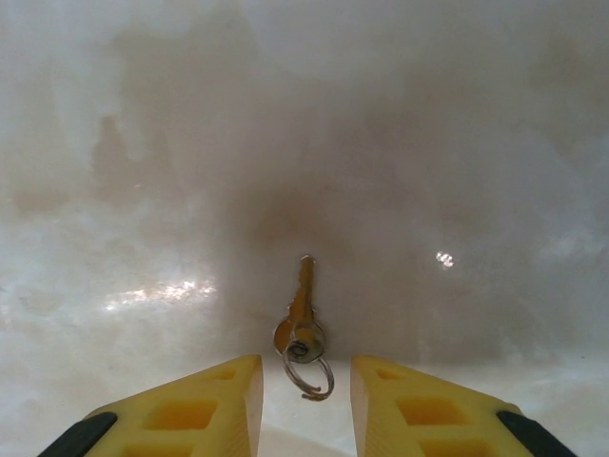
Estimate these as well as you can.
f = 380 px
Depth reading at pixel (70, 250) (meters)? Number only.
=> 0.094
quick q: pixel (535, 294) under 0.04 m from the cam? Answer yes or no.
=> no
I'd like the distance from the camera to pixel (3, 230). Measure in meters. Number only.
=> 0.094
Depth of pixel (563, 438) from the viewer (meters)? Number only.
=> 0.105
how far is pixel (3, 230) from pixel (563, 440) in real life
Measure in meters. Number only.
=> 0.162
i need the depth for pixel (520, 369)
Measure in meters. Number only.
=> 0.099
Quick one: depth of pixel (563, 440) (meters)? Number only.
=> 0.105
